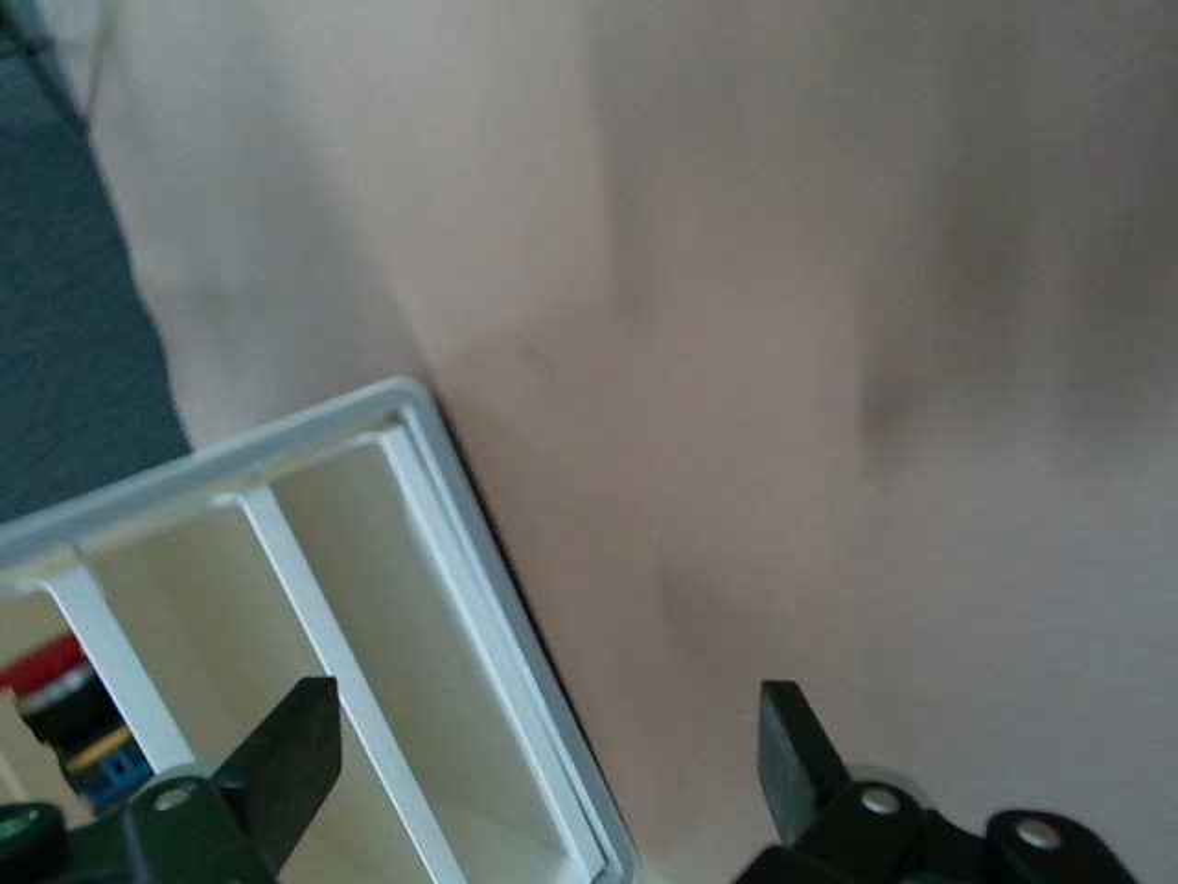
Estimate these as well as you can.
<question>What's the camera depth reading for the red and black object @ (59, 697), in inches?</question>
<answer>10.4 inches</answer>
